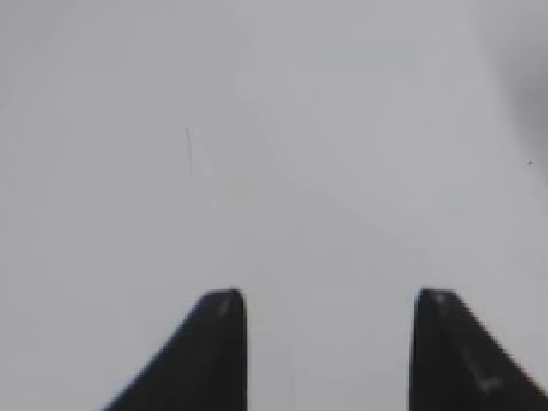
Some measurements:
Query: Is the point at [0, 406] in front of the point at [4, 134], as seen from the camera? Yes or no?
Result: Yes
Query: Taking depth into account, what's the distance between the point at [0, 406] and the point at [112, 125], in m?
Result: From the point at [0, 406] to the point at [112, 125] it is 0.169 m.
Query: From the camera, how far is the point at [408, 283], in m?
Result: The distance from the camera to the point at [408, 283] is 0.417 m.
